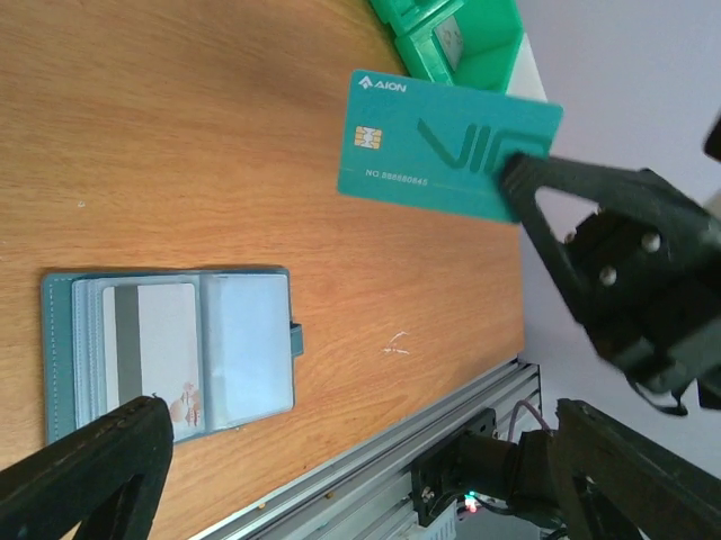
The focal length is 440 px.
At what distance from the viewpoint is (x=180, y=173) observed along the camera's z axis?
0.271 metres

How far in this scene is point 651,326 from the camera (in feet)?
0.601

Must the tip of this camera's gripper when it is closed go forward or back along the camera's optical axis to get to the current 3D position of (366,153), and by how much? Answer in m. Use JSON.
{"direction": "forward", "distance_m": 0.093}

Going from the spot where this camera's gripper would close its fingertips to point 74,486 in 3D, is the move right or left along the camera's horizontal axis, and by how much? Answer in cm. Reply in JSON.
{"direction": "left", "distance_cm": 4.2}

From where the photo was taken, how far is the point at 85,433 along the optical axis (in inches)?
2.93

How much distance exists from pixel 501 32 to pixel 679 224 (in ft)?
1.521

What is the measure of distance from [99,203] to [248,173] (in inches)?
4.03

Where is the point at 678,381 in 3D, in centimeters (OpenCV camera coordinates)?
(12.9, 4.6, 17.5)

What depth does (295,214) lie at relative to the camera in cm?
34.3

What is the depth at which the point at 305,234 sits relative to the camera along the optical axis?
0.351 m

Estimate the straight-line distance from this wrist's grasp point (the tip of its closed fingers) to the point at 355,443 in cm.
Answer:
31.8

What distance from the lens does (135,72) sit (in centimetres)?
25.1

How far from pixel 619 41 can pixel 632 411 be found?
1.853 feet

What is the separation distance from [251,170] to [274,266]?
70 mm

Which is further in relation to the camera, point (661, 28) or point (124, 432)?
point (661, 28)

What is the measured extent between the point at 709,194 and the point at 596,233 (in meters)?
0.545

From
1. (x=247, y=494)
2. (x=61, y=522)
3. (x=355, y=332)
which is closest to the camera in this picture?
(x=61, y=522)

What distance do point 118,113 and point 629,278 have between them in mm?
269

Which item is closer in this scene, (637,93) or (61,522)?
(61,522)

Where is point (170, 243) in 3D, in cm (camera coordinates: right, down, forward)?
(-11.2, -1.4, 26.4)

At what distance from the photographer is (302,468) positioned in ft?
1.113

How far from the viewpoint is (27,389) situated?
20.7 cm

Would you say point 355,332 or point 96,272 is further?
point 355,332

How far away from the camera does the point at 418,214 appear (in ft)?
1.582

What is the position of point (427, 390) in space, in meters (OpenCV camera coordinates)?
(0.078, 0.137, 0.484)

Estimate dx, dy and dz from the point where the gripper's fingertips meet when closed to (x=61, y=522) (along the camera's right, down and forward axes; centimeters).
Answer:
(-4.3, 0.3, -3.3)

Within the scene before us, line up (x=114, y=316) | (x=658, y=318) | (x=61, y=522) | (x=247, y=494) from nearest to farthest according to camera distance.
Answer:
(x=61, y=522) < (x=658, y=318) < (x=114, y=316) < (x=247, y=494)
